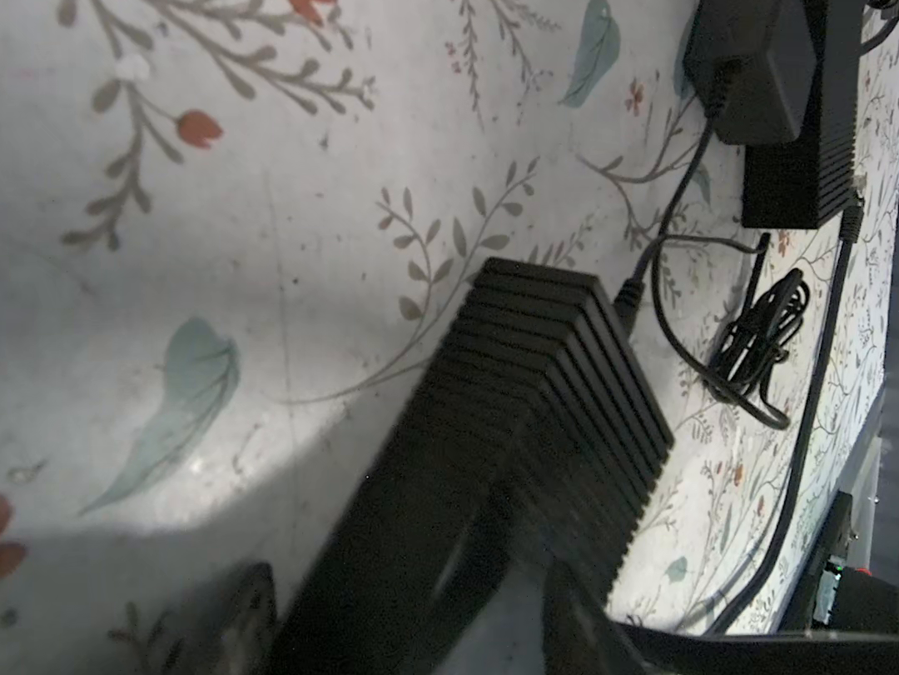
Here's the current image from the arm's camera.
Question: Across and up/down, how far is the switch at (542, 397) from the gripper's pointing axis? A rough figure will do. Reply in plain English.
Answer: It's 26 millimetres right and 22 millimetres up in the gripper's frame.

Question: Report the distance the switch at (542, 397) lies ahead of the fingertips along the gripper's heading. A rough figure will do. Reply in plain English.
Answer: Still 22 millimetres.

